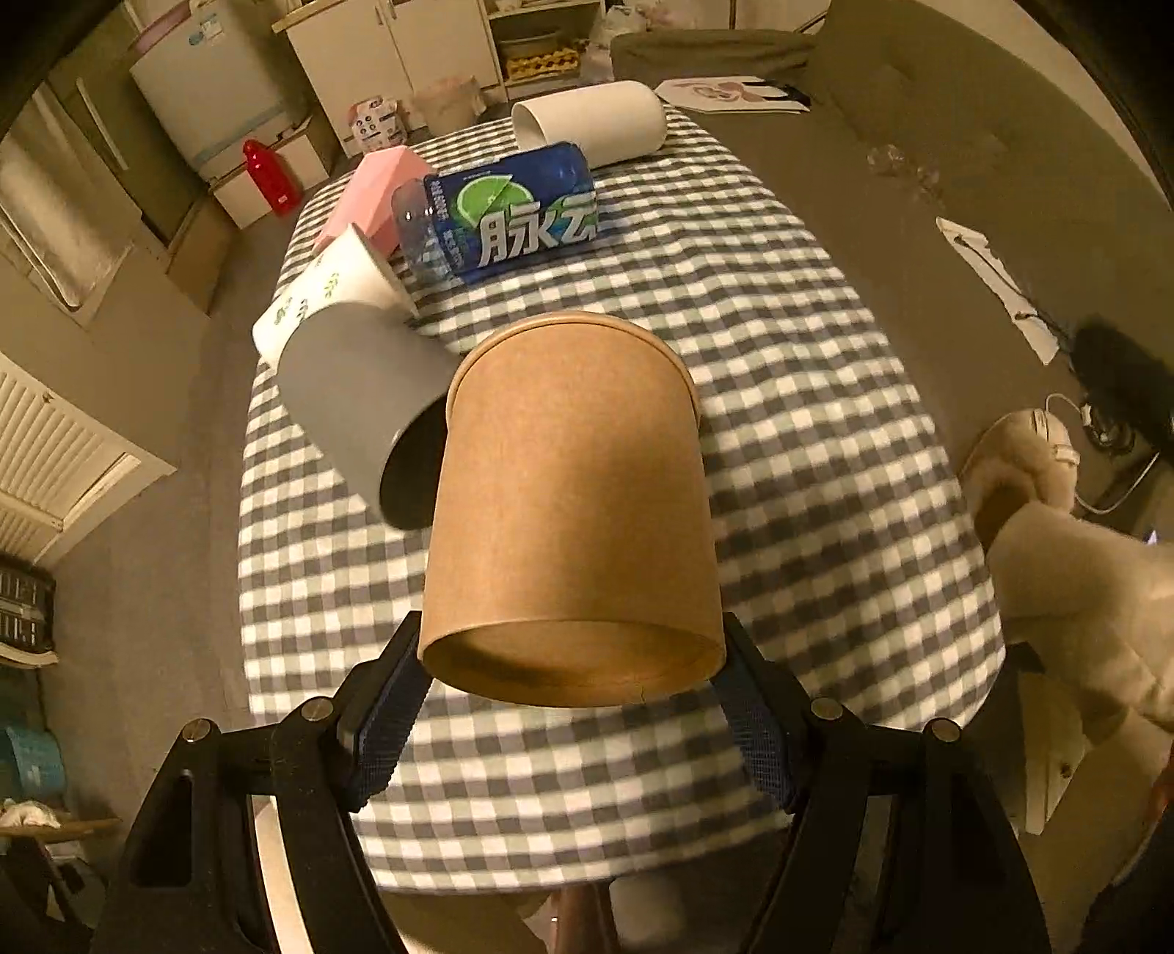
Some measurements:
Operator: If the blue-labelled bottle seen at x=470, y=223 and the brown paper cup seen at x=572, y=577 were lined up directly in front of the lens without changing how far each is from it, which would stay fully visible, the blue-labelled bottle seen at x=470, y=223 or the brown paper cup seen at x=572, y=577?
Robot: The brown paper cup.
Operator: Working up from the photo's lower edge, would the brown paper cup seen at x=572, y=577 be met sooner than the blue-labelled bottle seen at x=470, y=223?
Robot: Yes.
